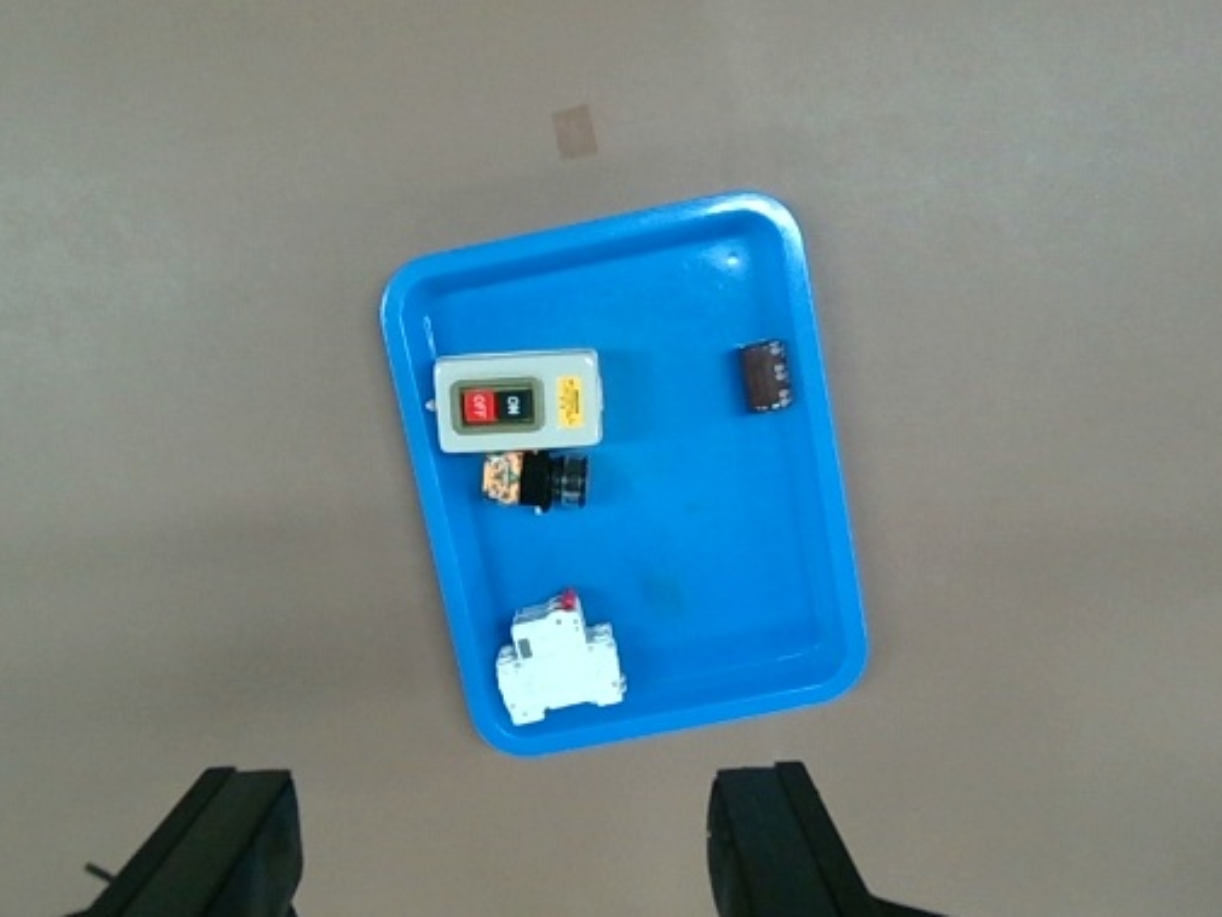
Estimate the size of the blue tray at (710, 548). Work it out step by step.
Real size: about 32.7 cm
Edge pixels: (581, 226), (675, 728)
Size in pixels = sqrt((675 - 581)^2 + (728 - 226)^2) = 511 px
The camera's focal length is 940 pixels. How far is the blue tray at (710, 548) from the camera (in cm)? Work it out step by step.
Depth = focal length * real size / size in pixels = 940 * 32.7 / 511 = 60.2 cm
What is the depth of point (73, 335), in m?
0.61
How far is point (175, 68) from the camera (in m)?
0.58
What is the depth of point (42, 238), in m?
0.60
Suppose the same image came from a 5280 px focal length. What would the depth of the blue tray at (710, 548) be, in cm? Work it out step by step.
Depth = focal length * real size / size in pixels = 5280 * 32.7 / 511 = 337.9 cm
